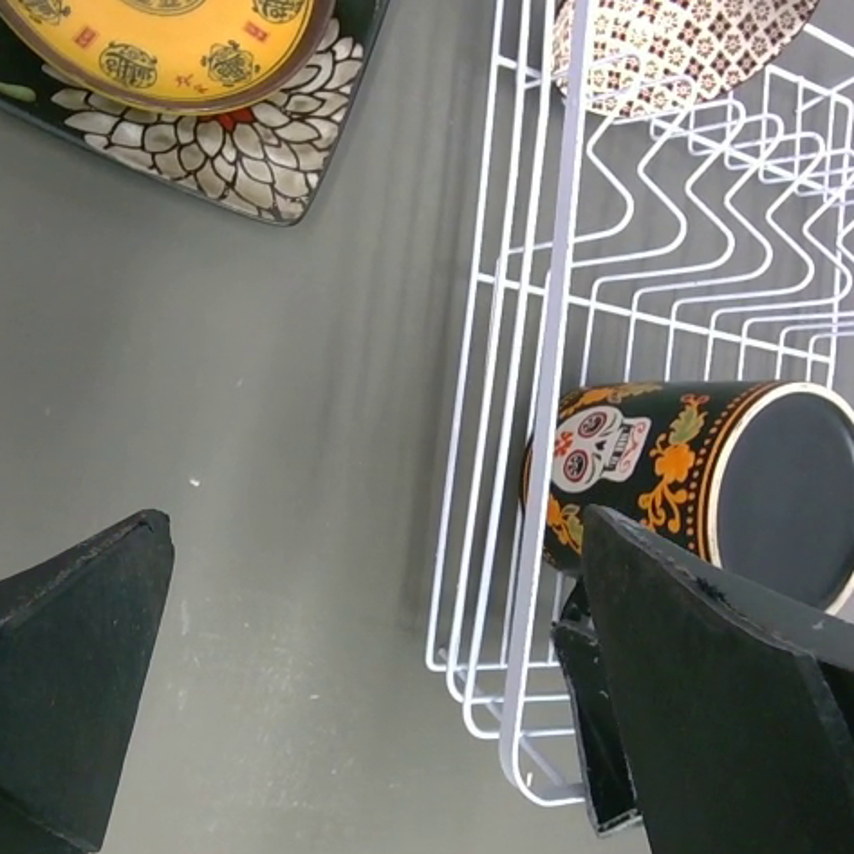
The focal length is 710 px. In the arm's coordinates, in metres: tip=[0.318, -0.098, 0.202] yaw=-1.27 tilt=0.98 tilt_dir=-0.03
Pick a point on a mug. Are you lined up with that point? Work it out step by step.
Mug: pixel (750, 473)
Where the gripper would land if lowered straight down: (202, 490)
Error right in the picture ≈ 0.176 m
Error up in the picture ≈ 0.006 m
Picture right, in the arm's axes = (cos(yaw), sin(yaw)) = (cos(-1.27), sin(-1.27)) = (0.296, -0.955)
Picture up, in the arm's axes = (-sin(yaw), cos(yaw)) = (0.955, 0.296)
Move = error right · picture right + error up · picture up = 0.176 · (0.296, -0.955) + 0.006 · (0.955, 0.296) = (0.058, -0.166) m
Goal = tip + move = (0.318, -0.098) + (0.058, -0.166) = (0.376, -0.264) m
Length of the move = √(0.058² + (-0.166)²) = 0.176 m
Lined up (within 0.02 m)? 0.176 ≥ 0.02, so no
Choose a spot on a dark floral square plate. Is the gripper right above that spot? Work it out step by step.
Dark floral square plate: pixel (257, 161)
Where the gripper would land if lowered straight down: (202, 490)
Error right in the picture ≈ 0.018 m
Error up in the picture ≈ 0.144 m
Picture right, in the arm's axes = (cos(yaw), sin(yaw)) = (cos(-1.27), sin(-1.27)) = (0.296, -0.955)
Picture up, in the arm's axes = (-sin(yaw), cos(yaw)) = (0.955, 0.296)
Move = error right · picture right + error up · picture up = 0.018 · (0.296, -0.955) + 0.144 · (0.955, 0.296) = (0.143, 0.025) m
Goal = tip + move = (0.318, -0.098) + (0.143, 0.025) = (0.461, -0.073) m
Length of the move = √(0.143² + 0.025²) = 0.145 m
Lined up (within 0.02 m)? 0.145 ≥ 0.02, so no
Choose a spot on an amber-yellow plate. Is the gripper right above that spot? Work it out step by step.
Amber-yellow plate: pixel (161, 55)
Where the gripper would land if lowered straight down: (202, 490)
Error right in the picture ≈ -0.023 m
Error up in the picture ≈ 0.184 m
Picture right, in the arm's axes = (cos(yaw), sin(yaw)) = (cos(-1.27), sin(-1.27)) = (0.296, -0.955)
Picture up, in the arm's axes = (-sin(yaw), cos(yaw)) = (0.955, 0.296)
Move = error right · picture right + error up · picture up = -0.023 · (0.296, -0.955) + 0.184 · (0.955, 0.296) = (0.169, 0.076) m
Goal = tip + move = (0.318, -0.098) + (0.169, 0.076) = (0.487, -0.022) m
Length of the move = √(0.169² + 0.076²) = 0.185 m
Lined up (within 0.02 m)? 0.185 ≥ 0.02, so no
